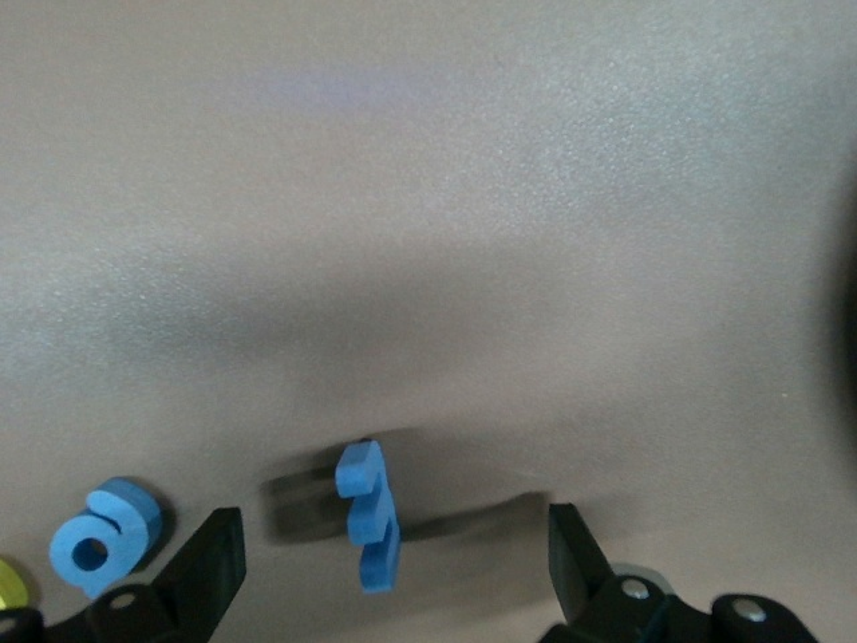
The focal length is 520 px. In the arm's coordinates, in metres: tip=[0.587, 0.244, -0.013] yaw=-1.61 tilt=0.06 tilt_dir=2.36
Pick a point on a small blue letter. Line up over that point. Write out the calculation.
Small blue letter: at (368, 515)
Spot straight below the gripper: (397, 512)
Offset right in the picture ≈ -0.005 m
Offset up in the picture ≈ 0.016 m
Picture right, in the arm's axes = (cos(yaw), sin(yaw)) = (cos(-1.61), sin(-1.61)) = (-0.039, -0.999)
Picture up, in the arm's axes = (-sin(yaw), cos(yaw)) = (0.999, -0.039)
Move = offset right × picture right + offset up × picture up = -0.005 × (-0.039, -0.999) + 0.016 × (0.999, -0.039) = (0.016, 0.004) m
New position = tip + move = (0.587, 0.244) + (0.016, 0.004) = (0.603, 0.248) m
Distance to move = √(0.016² + 0.004²) = 0.016 m
Lined up already (within 0.02 m)? 0.016 < 0.02, so yes
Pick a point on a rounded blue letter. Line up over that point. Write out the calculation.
Rounded blue letter: at (106, 535)
Spot straight below the gripper: (397, 512)
Offset right in the picture ≈ -0.083 m
Offset up in the picture ≈ 0.002 m
Picture right, in the arm's axes = (cos(yaw), sin(yaw)) = (cos(-1.61), sin(-1.61)) = (-0.039, -0.999)
Picture up, in the arm's axes = (-sin(yaw), cos(yaw)) = (0.999, -0.039)
Move = offset right × picture right + offset up × picture up = -0.083 × (-0.039, -0.999) + 0.002 × (0.999, -0.039) = (0.005, 0.083) m
New position = tip + move = (0.587, 0.244) + (0.005, 0.083) = (0.592, 0.327) m
Distance to move = √(0.005² + 0.083²) = 0.083 m
Lined up already (within 0.02 m)? 0.083 ≥ 0.02, so no
